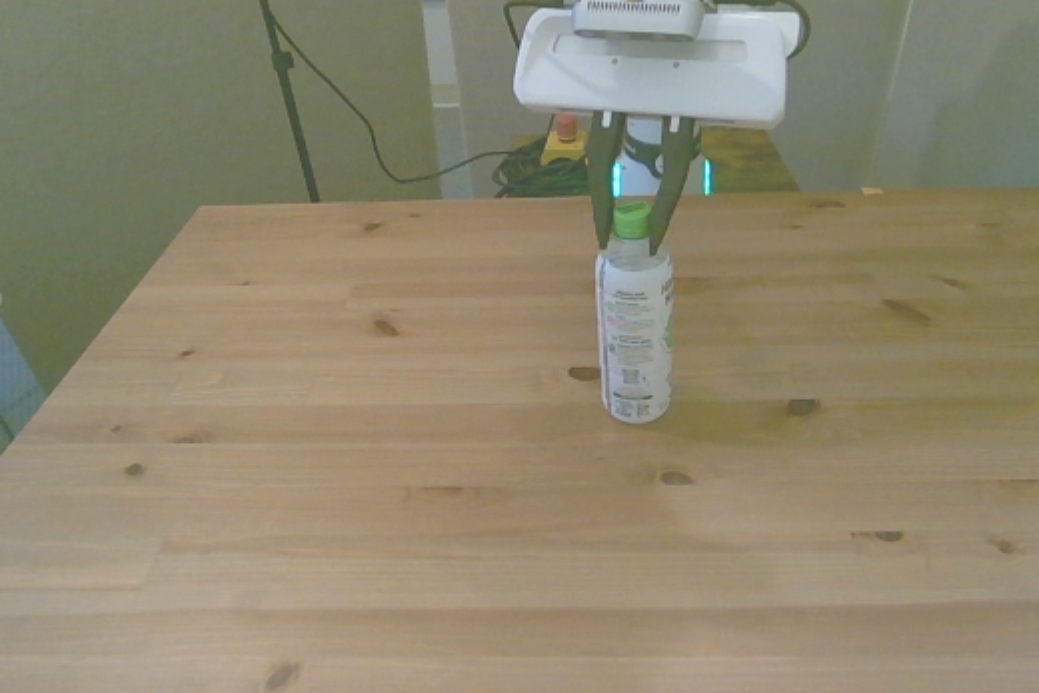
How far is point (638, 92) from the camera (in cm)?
56.4
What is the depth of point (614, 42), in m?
0.575
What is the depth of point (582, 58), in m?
0.579
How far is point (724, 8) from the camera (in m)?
0.550
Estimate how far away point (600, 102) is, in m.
0.576
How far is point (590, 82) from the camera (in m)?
0.576
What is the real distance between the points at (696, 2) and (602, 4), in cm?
6.7
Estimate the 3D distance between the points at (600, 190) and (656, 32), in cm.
12.0
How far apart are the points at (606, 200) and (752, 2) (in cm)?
17.4
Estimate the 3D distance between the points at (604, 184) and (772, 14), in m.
0.164
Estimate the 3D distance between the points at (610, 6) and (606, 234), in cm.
16.6
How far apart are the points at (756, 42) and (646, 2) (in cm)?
8.2
